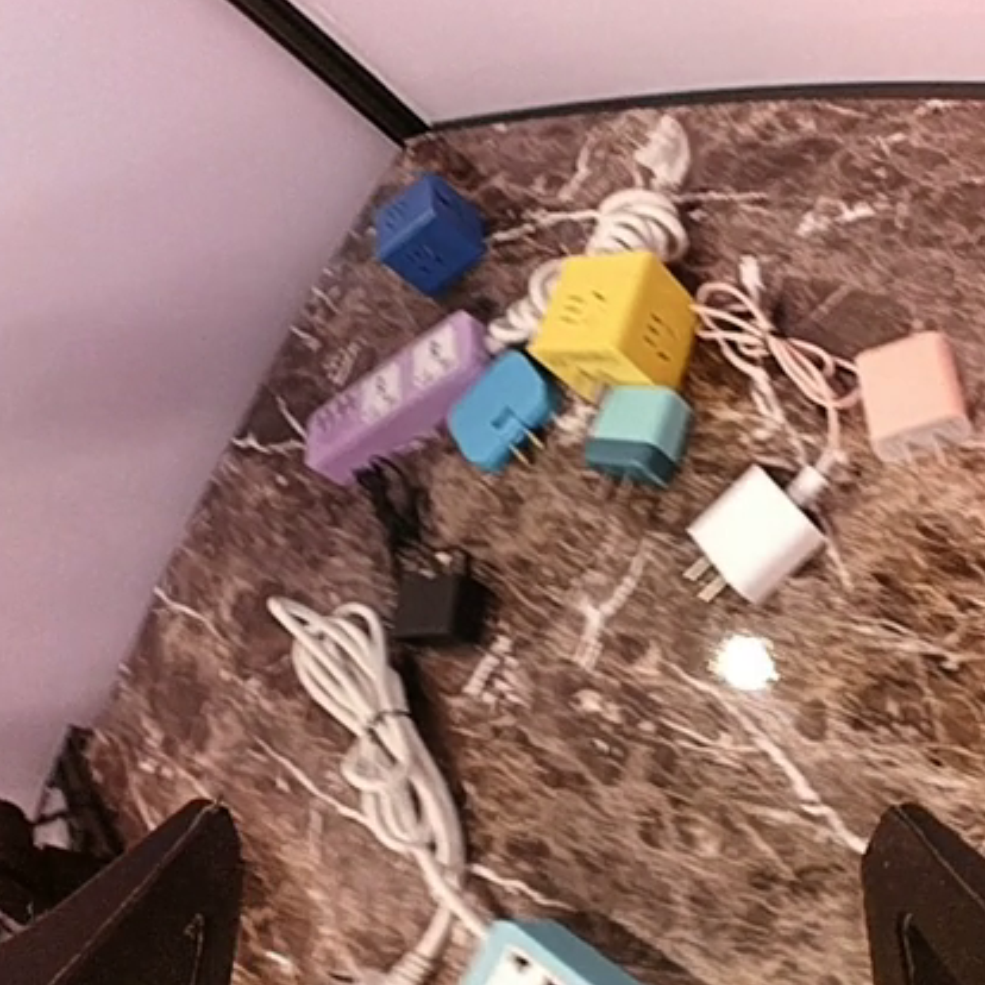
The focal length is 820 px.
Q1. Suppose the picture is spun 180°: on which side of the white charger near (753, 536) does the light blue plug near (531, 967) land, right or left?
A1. Right

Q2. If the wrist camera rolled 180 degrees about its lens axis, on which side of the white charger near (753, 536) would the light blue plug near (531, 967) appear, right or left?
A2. Right

